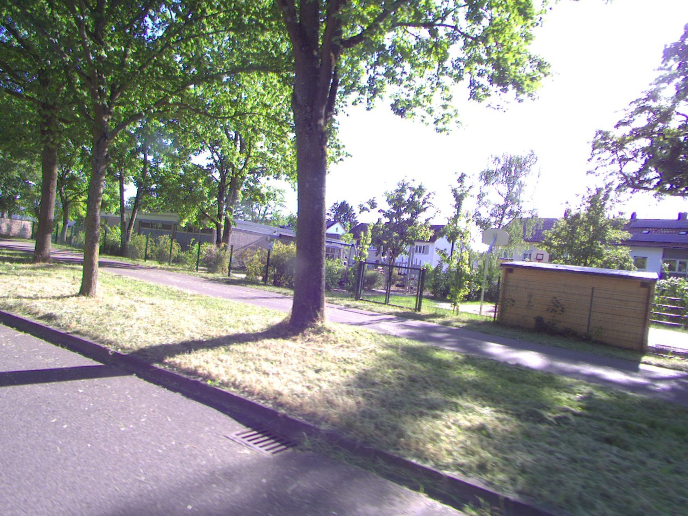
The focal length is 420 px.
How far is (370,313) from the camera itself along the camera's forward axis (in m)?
12.8

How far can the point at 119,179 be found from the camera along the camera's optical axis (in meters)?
27.4

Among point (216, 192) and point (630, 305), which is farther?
point (216, 192)

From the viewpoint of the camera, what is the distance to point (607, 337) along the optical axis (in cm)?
1179

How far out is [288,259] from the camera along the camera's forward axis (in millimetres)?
19141

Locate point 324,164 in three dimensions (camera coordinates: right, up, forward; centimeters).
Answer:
(-33, 155, 739)

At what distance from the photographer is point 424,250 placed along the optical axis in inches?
2351

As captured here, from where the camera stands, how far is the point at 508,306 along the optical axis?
42.1 feet

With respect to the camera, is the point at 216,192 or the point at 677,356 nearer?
the point at 677,356

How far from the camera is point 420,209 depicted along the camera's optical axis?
148ft

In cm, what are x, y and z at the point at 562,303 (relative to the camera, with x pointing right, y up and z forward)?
(650, -132, 1260)

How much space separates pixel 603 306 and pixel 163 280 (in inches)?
571

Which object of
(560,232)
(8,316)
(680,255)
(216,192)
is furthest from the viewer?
(680,255)

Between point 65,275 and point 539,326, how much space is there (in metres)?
14.1

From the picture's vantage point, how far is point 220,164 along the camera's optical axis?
23.5 meters

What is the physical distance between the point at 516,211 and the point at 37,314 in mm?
34290

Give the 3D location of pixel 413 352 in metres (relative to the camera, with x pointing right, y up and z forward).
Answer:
(1.15, -1.50, 6.99)

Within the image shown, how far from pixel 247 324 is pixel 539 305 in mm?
9373

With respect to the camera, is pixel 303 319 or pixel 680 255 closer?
pixel 303 319

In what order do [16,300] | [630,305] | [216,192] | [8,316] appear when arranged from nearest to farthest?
[8,316]
[16,300]
[630,305]
[216,192]

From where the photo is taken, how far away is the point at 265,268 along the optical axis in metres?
19.1

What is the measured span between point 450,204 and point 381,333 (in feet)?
103

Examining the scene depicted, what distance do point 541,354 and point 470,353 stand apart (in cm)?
199
